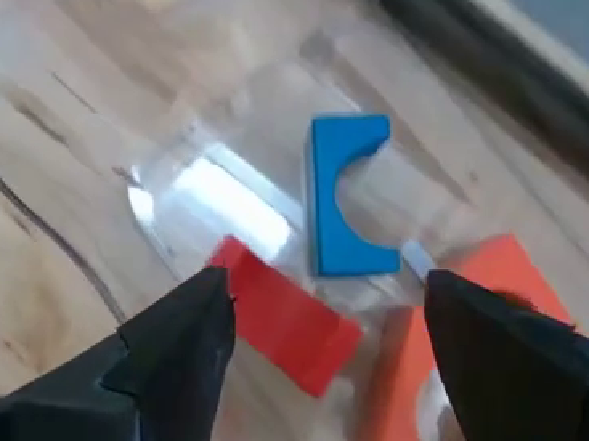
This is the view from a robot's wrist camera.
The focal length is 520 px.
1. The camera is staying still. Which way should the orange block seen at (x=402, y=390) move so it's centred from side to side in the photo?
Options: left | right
left
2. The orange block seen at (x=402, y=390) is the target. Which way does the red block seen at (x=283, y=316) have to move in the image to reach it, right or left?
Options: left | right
right
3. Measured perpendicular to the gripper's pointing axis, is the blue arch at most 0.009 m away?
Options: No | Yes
No
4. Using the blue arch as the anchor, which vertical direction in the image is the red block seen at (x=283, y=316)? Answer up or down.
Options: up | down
down
